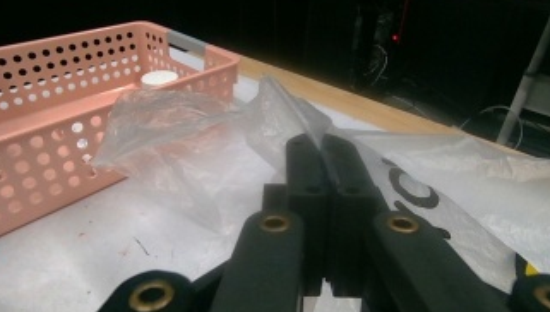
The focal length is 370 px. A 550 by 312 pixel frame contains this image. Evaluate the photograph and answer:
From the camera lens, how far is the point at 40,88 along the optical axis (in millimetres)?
450

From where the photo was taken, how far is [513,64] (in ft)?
4.696

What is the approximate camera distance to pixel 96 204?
0.324 m

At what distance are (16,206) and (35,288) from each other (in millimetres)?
72

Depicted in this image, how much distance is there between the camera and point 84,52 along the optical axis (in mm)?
468

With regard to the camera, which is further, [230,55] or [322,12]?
[322,12]

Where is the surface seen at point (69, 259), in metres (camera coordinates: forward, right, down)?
(0.276, -0.150, 0.076)

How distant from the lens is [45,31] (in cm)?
93.9

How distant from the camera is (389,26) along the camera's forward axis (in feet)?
6.194

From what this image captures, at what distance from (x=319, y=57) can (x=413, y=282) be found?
167.1 cm

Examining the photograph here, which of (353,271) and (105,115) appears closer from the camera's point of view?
(353,271)

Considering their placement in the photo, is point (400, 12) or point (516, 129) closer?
point (516, 129)

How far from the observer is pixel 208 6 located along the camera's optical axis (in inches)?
51.60

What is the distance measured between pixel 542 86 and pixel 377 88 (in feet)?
2.474

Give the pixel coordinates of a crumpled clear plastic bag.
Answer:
[182,120]

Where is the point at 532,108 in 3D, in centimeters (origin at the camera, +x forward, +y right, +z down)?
(144.2, 102.7, -18.8)

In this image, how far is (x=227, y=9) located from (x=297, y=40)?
336mm

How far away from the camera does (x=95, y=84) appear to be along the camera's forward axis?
49.5 centimetres
